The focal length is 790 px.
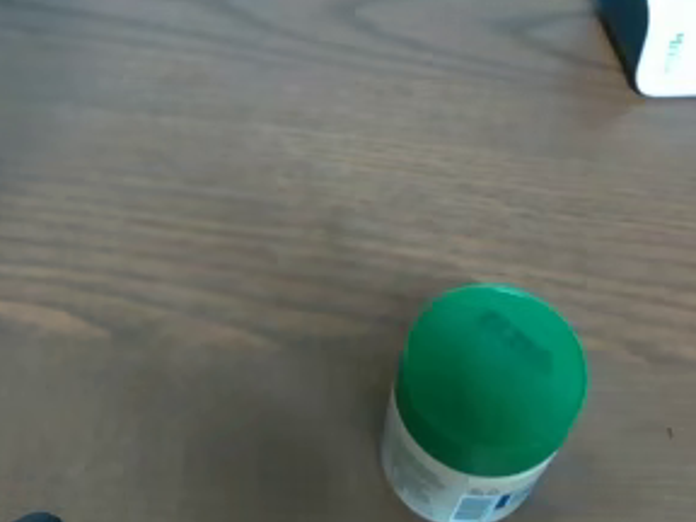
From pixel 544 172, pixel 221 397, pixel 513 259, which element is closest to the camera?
pixel 221 397

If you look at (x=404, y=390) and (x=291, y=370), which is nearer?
(x=404, y=390)

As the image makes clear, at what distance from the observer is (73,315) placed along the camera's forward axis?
0.370m

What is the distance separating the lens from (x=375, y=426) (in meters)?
0.343

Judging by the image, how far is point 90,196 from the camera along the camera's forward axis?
41.1cm

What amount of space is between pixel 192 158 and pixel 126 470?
17.3cm

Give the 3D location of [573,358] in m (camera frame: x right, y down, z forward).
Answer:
(0.080, 0.035, 0.270)

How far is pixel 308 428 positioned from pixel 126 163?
17.8cm

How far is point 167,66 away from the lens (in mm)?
471

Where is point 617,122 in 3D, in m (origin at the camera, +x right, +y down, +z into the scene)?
(0.165, -0.085, 0.466)

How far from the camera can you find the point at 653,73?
1.529 ft

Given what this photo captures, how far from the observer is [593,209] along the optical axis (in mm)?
424

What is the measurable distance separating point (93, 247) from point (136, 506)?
13.2 cm

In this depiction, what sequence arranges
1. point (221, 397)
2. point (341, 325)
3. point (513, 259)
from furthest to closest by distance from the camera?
point (513, 259)
point (341, 325)
point (221, 397)

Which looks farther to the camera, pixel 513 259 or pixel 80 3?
pixel 80 3

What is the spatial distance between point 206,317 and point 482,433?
162 mm

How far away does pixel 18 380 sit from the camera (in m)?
0.349

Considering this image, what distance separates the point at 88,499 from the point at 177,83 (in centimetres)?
24.2

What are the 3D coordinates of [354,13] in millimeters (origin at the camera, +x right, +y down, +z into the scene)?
(6, -159, 511)

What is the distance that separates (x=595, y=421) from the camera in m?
0.347

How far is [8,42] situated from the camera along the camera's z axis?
475mm

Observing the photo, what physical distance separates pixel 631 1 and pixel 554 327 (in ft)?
0.935

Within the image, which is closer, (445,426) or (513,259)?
(445,426)
